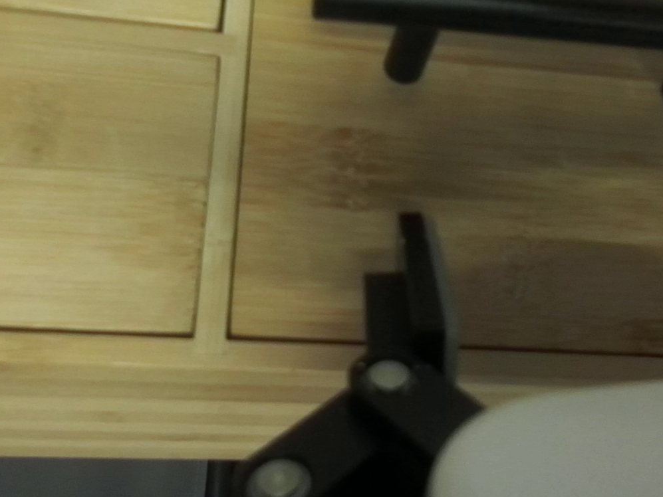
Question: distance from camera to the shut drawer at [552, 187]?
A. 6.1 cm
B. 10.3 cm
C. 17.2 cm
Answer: C. 17.2 cm

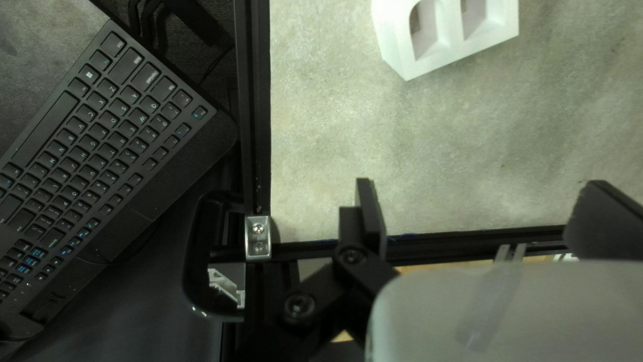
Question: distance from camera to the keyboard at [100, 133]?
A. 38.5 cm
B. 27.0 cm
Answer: A. 38.5 cm

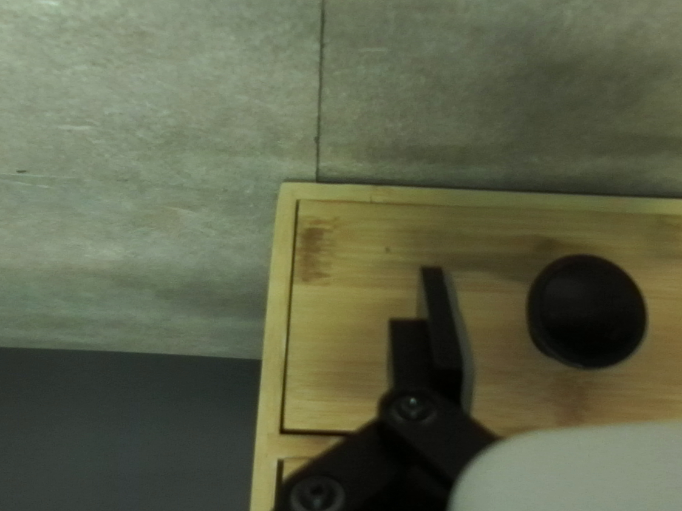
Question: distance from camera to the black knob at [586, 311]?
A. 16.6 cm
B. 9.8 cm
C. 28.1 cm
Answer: A. 16.6 cm

